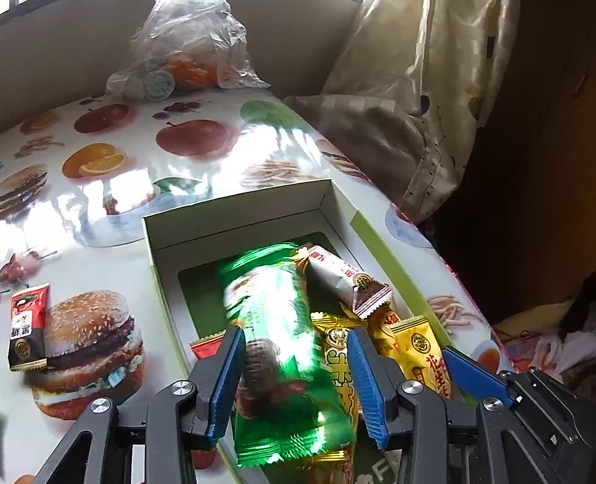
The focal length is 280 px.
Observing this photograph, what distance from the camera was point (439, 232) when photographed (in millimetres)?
757

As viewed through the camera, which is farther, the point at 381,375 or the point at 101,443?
the point at 381,375

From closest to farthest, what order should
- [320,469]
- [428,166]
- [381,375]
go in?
1. [381,375]
2. [320,469]
3. [428,166]

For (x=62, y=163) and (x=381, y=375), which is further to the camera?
(x=62, y=163)

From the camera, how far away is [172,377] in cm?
13.9

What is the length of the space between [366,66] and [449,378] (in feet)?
2.122

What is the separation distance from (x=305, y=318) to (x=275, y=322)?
15mm

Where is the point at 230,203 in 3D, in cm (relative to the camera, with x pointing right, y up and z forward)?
(-4.6, 2.7, 19.1)

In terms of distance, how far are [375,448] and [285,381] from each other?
8.9cm

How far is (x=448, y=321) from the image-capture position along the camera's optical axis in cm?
20.5

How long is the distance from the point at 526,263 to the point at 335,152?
703 millimetres

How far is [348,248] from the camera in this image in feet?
0.746

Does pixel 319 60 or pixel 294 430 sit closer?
pixel 294 430

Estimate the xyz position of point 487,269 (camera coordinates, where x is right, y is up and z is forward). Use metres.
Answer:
(0.599, -0.077, 0.744)

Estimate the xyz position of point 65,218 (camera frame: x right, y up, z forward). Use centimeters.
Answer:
(-20.3, 2.5, 18.4)

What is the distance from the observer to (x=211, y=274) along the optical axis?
0.606 ft

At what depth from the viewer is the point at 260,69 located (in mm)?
516

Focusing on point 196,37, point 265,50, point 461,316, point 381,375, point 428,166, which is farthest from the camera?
point 428,166

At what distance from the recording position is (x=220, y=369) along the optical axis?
8.6 cm

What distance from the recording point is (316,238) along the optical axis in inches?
8.95

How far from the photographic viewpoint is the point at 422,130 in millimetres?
527

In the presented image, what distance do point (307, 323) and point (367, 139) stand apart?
1.621ft

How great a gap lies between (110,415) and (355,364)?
0.293ft
